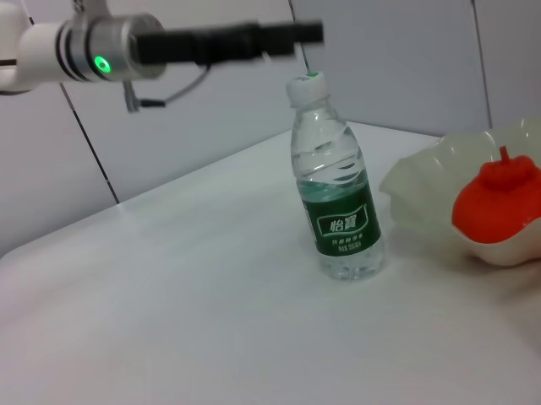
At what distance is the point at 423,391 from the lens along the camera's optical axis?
318 millimetres

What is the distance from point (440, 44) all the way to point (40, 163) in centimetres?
60.4

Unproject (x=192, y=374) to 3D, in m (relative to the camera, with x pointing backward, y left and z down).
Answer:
(-0.400, 0.065, 0.133)

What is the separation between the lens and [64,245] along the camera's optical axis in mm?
748

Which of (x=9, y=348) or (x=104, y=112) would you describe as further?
(x=104, y=112)

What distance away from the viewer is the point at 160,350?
44.1 cm

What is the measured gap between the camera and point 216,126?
898 mm

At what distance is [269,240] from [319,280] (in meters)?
0.118

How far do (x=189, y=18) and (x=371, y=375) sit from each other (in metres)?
0.666

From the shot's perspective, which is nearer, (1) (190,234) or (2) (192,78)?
(1) (190,234)

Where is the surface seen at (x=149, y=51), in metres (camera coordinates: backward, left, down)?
(-0.426, 0.105, -0.126)

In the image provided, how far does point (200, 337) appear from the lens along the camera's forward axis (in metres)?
0.442

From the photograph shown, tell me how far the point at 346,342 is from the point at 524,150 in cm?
27.5

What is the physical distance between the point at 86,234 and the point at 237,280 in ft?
1.143

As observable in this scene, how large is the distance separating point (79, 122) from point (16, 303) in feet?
1.032

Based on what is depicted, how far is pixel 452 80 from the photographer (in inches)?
24.81

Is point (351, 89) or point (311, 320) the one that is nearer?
point (311, 320)

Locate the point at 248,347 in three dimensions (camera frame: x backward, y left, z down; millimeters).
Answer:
(-409, 22, 115)

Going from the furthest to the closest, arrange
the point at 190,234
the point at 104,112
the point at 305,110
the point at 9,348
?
the point at 104,112, the point at 190,234, the point at 9,348, the point at 305,110

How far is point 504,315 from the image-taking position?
358 millimetres

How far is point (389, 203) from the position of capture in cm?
56.3

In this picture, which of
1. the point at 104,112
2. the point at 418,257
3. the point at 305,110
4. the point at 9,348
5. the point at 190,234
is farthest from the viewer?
the point at 104,112

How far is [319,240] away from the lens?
0.439m
